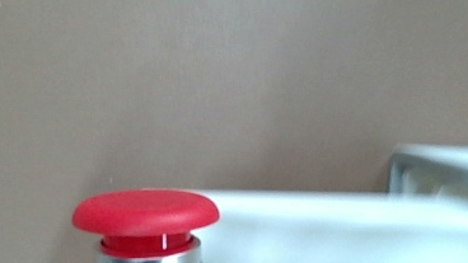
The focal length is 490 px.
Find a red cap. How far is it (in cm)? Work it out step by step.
Position in the image: (140, 221)
Edges: (73, 223), (213, 223)
Size in pixels = 213 - 73 = 140 px
Actual size ≈ 3.7 cm
Depth = focal length × actual size / size in pixels = 490 × 3.7 / 140 = 12.9 cm
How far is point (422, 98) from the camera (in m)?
0.379
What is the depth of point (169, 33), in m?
0.385
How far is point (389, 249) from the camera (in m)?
0.282
